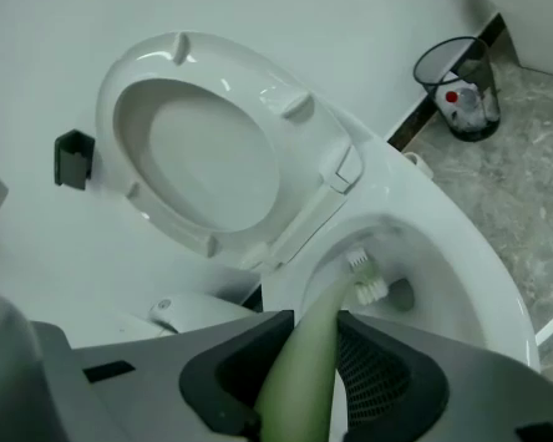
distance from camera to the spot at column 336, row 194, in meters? 0.272 m.
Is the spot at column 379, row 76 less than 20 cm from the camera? No.
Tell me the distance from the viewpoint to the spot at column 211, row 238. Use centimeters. 35.7 cm.
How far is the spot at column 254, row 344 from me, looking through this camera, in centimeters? 7.4 cm.
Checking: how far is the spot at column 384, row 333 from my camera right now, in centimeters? 6.8 cm.
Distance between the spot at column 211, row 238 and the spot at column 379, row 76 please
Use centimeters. 69.4 cm.
